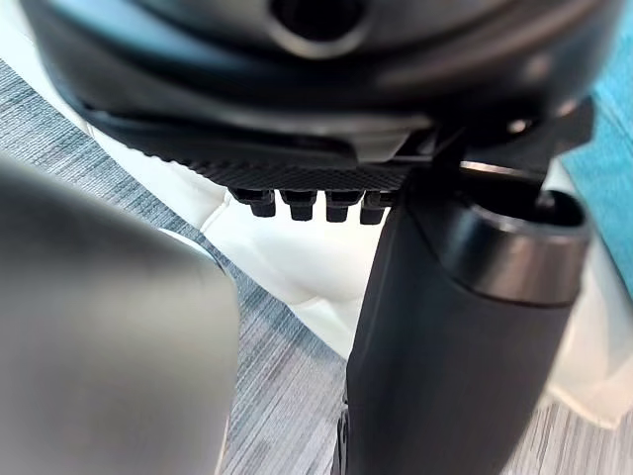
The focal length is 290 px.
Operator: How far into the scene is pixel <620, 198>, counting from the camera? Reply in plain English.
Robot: The camera sees pixel <620, 198> at a depth of 26.1 centimeters.
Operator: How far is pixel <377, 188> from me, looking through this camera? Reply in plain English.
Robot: Looking through the camera, pixel <377, 188> is about 7.4 centimeters away.
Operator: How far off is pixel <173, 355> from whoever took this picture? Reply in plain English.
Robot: From the viewpoint of this photo, pixel <173, 355> is 12.0 centimeters away.
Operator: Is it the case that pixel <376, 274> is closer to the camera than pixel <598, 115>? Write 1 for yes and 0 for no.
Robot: 1
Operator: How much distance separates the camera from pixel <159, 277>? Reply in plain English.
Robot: The picture puts pixel <159, 277> at a depth of 12.3 centimeters.
